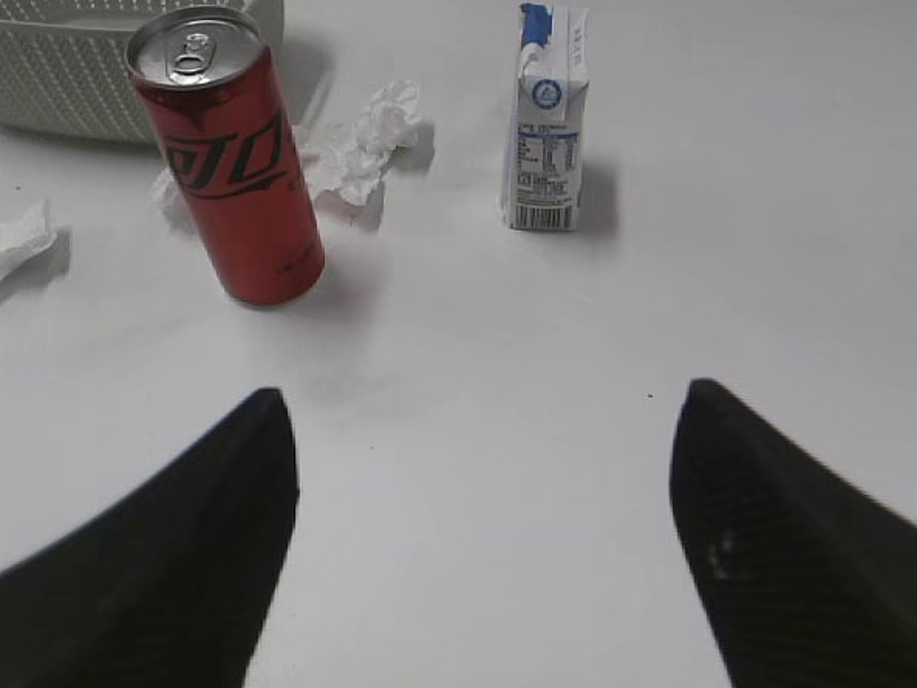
How far left or right of the fingertips is the can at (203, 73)? Give it in centimeters. Number only. Use signs: + is right. Answer: -10.6
How far left or right of the fingertips is the tissue at (23, 238)? Give it in centimeters. Number only. Use signs: + is right. Answer: -23.9
In the wrist camera image, does the gripper need to move up or down to point straight at the can? Answer: up
how far forward must the claw go to be level with the tissue at (23, 238)
Give it in centimeters. Number only. Answer: 28.3
Estimate depth: the can. Give it in centimeters. Number only. Answer: 29.3
